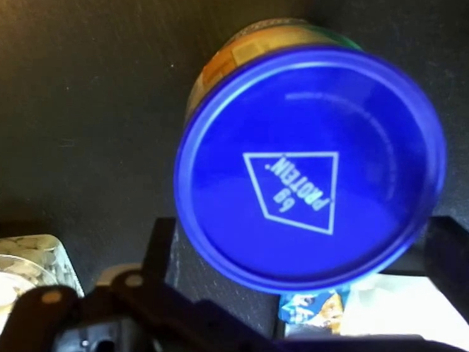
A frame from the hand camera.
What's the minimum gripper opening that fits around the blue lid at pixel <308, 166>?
3.4 inches
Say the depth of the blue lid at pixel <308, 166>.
6.0 inches
